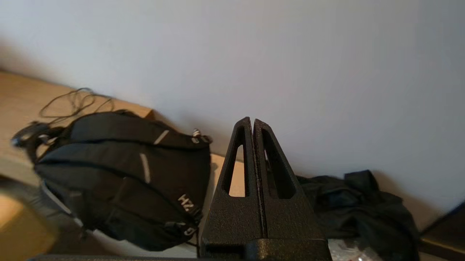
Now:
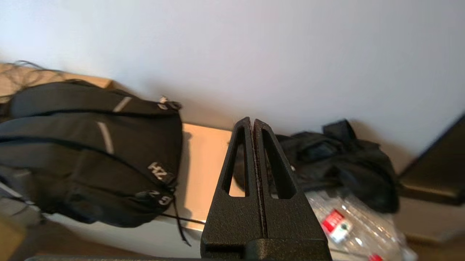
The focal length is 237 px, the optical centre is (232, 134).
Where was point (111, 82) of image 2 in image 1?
[151, 111]
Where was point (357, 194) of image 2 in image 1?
[375, 248]
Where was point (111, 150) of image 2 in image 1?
[148, 180]
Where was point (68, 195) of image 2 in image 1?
[108, 217]
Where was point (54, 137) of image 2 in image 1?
[104, 164]
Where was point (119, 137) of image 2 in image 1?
[156, 168]
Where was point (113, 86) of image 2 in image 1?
[153, 116]
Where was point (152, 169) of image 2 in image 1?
[181, 201]
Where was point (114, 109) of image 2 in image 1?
[155, 142]
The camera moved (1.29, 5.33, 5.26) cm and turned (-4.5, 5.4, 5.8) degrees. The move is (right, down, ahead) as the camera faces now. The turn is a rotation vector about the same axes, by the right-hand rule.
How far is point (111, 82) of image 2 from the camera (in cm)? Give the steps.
Same point in image 1: (151, 111)
Lens distortion: small
Corrected for the turn = (151, 111) rotated by (4.5, -5.4, -5.8) degrees = (121, 101)
Disparity in y = 101 - 82 = 19 px
Pixels from centre = 101 - 134 = -33 px
Depth = (focal length × move down - pixels from centre × move ahead) / disparity = (237 × 5.33 - (-33) × 5.26) / 19 = (1263.21 - (-173.58)) / 19 = 1436.79 / 19 = 75.6 cm
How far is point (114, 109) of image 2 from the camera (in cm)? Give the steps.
Same point in image 1: (155, 142)
Lens distortion: small
Corrected for the turn = (155, 142) rotated by (4.5, -5.4, -5.8) degrees = (130, 133)
Disparity in y = 133 - 109 = 24 px
Pixels from centre = 133 - 134 = -1 px
Depth = (focal length × move down - pixels from centre × move ahead) / disparity = (237 × 5.33 - (-1) × 5.26) / 24 = (1263.21 - (-5.26)) / 24 = 1268.47 / 24 = 52.9 cm
